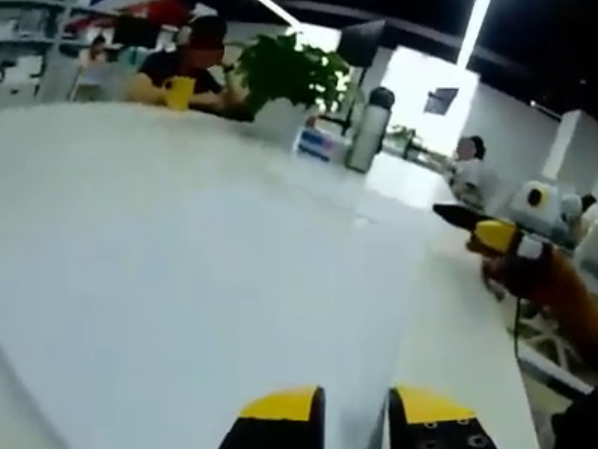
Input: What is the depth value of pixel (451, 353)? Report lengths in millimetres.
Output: 196 millimetres
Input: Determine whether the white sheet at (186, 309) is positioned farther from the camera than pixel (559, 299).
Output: Nope
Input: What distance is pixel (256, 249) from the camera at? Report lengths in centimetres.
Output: 22.9 centimetres
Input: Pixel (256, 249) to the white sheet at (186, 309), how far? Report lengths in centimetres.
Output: 8.8 centimetres
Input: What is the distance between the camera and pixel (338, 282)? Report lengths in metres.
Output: 0.220 metres
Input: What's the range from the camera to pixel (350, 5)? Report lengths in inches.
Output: 173.1 inches
